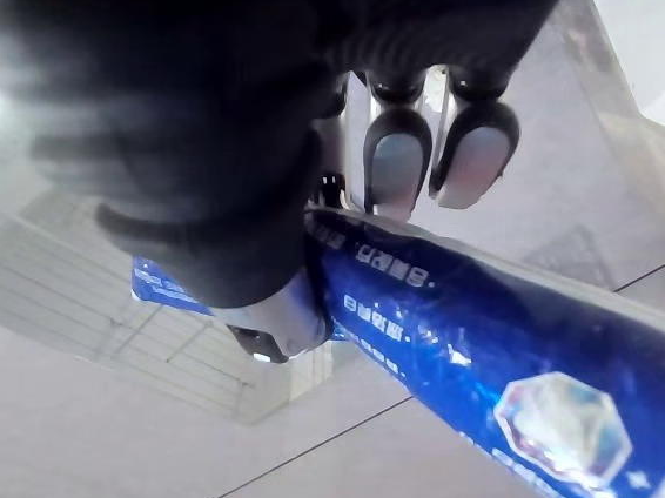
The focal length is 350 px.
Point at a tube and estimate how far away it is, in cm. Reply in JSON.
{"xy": [476, 330], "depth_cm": 7.0}
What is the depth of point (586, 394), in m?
0.060
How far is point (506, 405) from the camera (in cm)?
6.8
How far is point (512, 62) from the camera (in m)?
0.075
